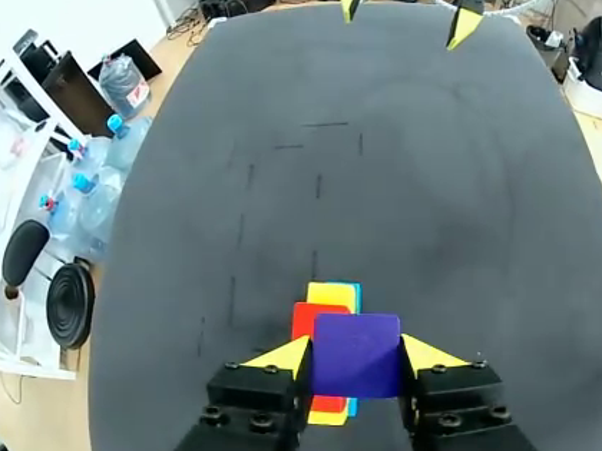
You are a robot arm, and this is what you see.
Of the two, the red cube at (304, 318) and the yellow cube at (336, 294), the one nearest the camera is the red cube.
From where the picture was taken, the purple cube at (357, 355) is about 94 mm away.
Between the spot at (330, 279) and the spot at (141, 185), the one lying at greater depth is the spot at (141, 185).
The straight-line distance between the spot at (539, 76) and the yellow cube at (336, 294) is 497 mm.
distance from the purple cube at (357, 355) to the red cube at (304, 318) is roughly 70 mm
From where the picture was taken, the spot at (539, 76) is about 341 mm away.
The image puts the spot at (136, 23) at a depth of 1840 mm.
